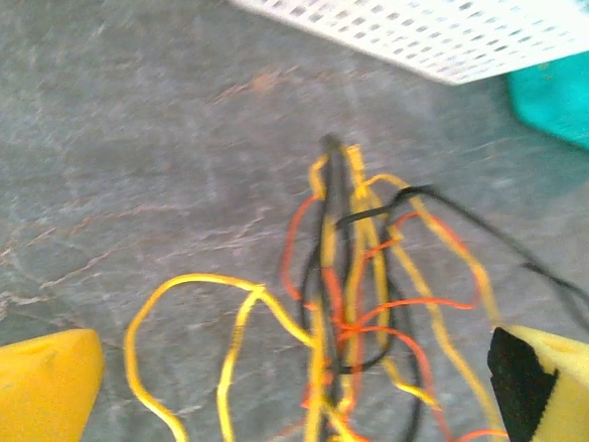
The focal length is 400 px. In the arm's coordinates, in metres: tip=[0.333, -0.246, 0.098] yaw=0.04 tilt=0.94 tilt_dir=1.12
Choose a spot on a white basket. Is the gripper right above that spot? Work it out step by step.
White basket: pixel (455, 19)
Spot straight below the gripper: (186, 346)
Error right in the picture: about 0.103 m
Error up in the picture: about 0.156 m
Picture right, in the arm's axes = (cos(yaw), sin(yaw)) = (cos(0.04), sin(0.04)) = (0.999, 0.040)
Picture up, in the arm's axes = (-sin(yaw), cos(yaw)) = (-0.040, 0.999)
Move = error right * picture right + error up * picture up = 0.103 * (0.999, 0.040) + 0.156 * (-0.040, 0.999) = (0.097, 0.160) m
New position = tip + move = (0.333, -0.246) + (0.097, 0.160) = (0.430, -0.086) m
Length of the move = sqrt(0.097^2 + 0.160^2) = 0.187 m
Lined up (within 0.02 m)? 0.187 >= 0.02, so no
